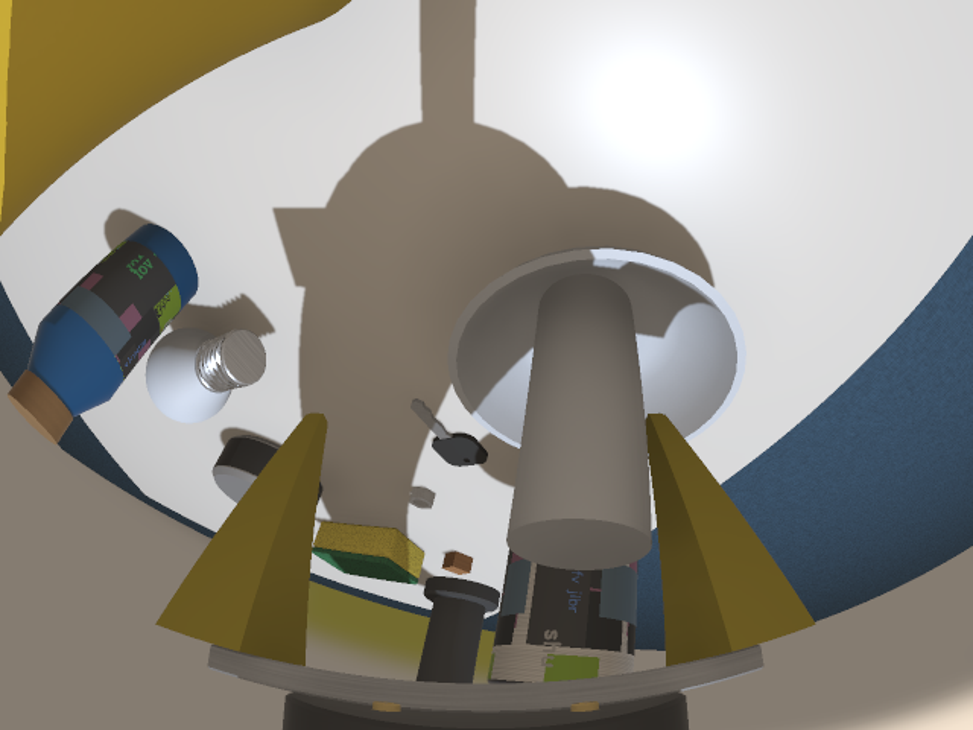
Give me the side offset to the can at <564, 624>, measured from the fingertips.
Right: 3.2 cm
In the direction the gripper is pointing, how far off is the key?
5.3 cm
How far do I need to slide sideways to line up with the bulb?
Left: 12.8 cm
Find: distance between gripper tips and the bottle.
15.2 cm
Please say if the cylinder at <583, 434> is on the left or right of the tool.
Right
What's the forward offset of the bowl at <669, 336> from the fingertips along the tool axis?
3.9 cm
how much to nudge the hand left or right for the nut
Left: 4.2 cm
